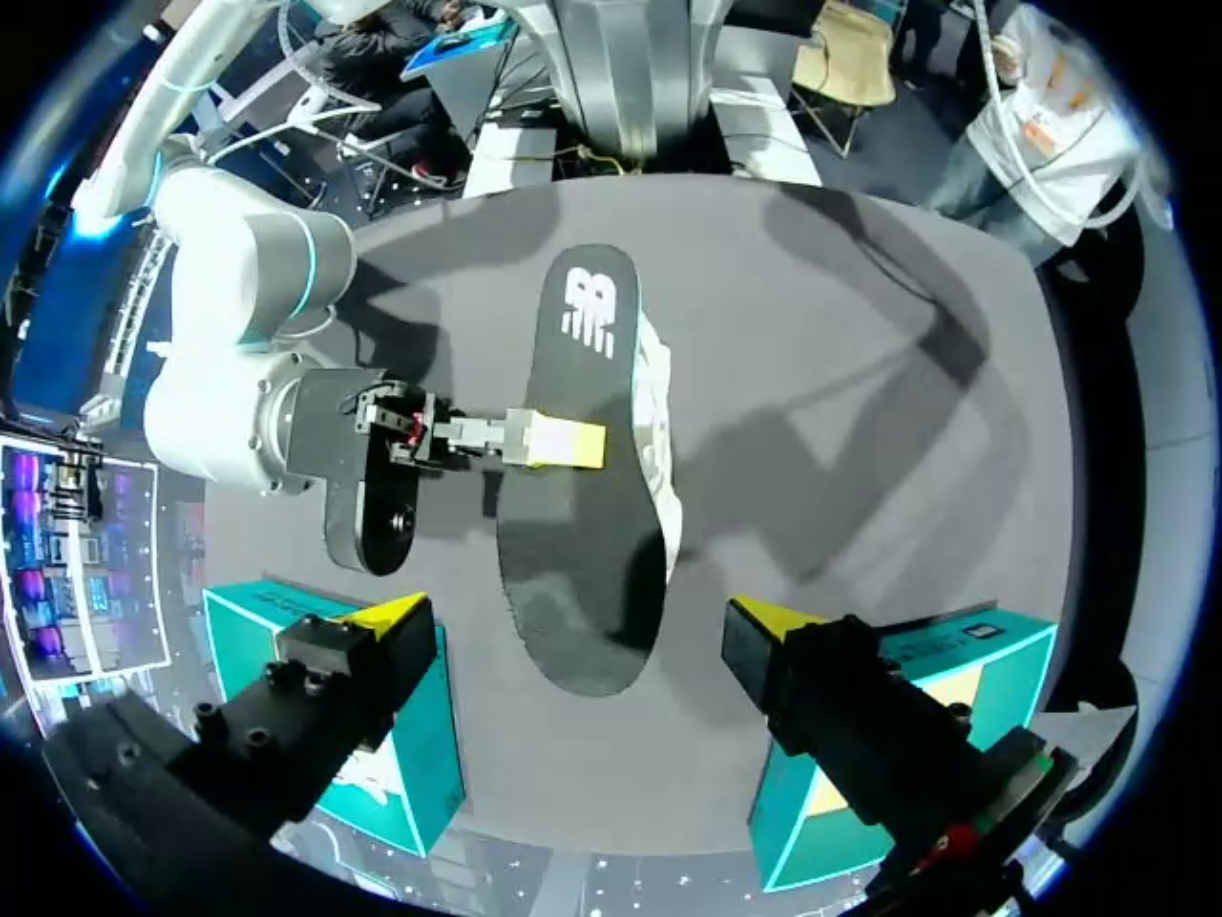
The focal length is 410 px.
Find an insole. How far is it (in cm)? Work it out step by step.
Pixel: (579, 535)
Opposite edges: (505, 479), (638, 466)
Apparent size = sqrt((638 - 505)**2 + (479 - 466)**2) = 134 px
Real size ~ 7.0 cm
Depth = focal length * real size / apparent size = 410 * 7.0 / 134 = 21.4 cm
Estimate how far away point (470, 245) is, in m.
0.49
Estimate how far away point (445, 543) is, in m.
0.45
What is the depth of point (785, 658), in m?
0.07
